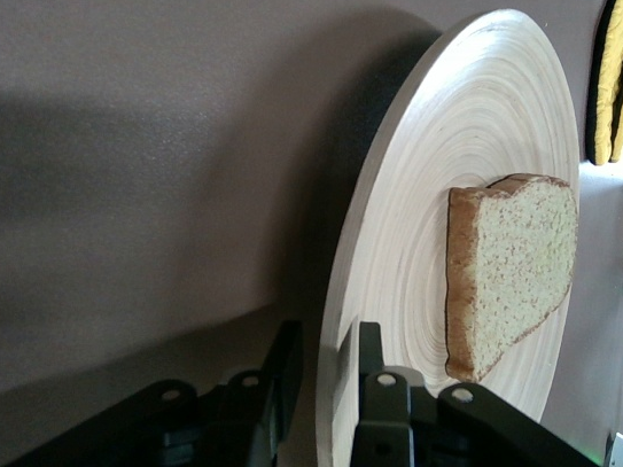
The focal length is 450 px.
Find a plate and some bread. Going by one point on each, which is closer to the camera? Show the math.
Plate: at (481, 114), depth ≈ 25.2 cm
Bread: at (511, 242), depth ≈ 27.7 cm
Depths: 25.2 < 27.7
Closer to the camera: plate
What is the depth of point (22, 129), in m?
0.11
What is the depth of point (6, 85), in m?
0.10
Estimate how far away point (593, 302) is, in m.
0.74
